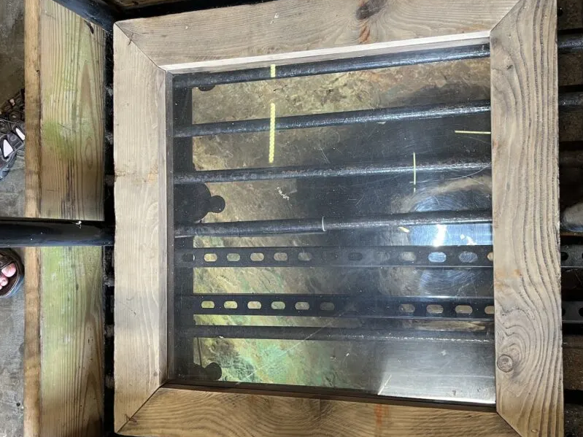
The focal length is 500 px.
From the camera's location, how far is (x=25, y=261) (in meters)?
1.22

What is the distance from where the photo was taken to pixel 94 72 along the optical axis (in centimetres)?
127

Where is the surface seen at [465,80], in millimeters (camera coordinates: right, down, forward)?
(355, -281, 1003)

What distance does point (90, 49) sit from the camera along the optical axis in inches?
49.9

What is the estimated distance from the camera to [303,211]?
1121 millimetres

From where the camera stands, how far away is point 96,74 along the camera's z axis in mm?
1277

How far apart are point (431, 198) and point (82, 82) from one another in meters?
0.89

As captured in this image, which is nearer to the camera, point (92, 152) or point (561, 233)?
point (561, 233)

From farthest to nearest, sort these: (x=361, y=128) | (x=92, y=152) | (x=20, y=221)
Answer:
(x=92, y=152), (x=361, y=128), (x=20, y=221)

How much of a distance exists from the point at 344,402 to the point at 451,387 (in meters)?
0.22

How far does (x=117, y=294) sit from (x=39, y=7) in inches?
27.7

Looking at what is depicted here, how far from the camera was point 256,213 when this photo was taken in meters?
1.17

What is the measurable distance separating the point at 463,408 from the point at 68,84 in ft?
3.77

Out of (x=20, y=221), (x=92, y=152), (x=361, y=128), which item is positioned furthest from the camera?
(x=92, y=152)

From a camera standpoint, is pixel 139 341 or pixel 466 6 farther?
pixel 139 341

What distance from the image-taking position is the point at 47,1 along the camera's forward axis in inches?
47.8

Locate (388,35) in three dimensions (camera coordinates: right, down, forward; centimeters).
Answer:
(19, -36, 96)

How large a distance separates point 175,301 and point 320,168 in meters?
0.46

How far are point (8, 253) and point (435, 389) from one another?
1.30 metres

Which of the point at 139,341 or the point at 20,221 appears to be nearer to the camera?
the point at 20,221

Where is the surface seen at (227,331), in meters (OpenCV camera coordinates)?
(-0.15, 0.26, 1.17)

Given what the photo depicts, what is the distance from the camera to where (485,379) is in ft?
3.13

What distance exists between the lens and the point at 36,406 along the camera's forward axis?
1.17 metres
